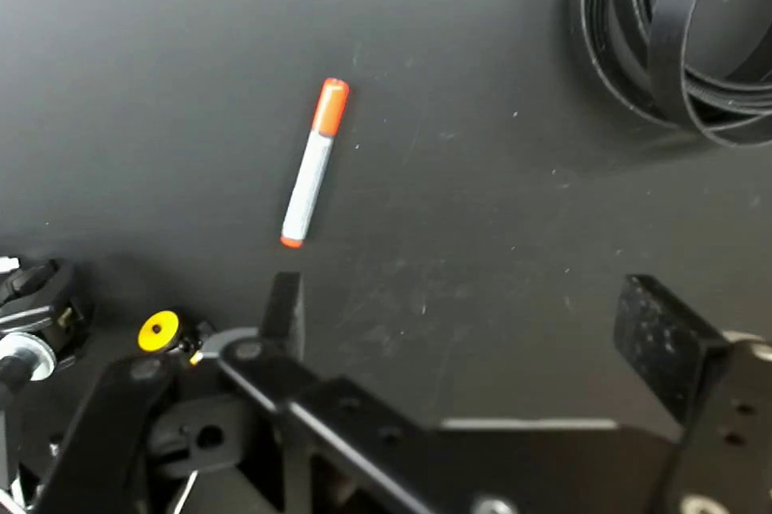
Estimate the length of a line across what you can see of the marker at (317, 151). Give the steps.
Real size ≈ 13.2 cm
Endpoints: (289, 247), (339, 79)
Apparent size = √((339 − 289)² + (247 − 79)²) = 175 px
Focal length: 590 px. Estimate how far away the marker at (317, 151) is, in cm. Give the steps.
Distance = focal length × real size ÷ apparent size = 590 × 13.2 ÷ 175 = 44.5 cm
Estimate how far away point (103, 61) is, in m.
0.393
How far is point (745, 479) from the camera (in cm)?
7.5
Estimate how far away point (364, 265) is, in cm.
48.1
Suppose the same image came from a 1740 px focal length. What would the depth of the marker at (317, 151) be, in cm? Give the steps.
Distance = focal length × real size ÷ apparent size = 1740 × 13.2 ÷ 175 = 131.2 cm
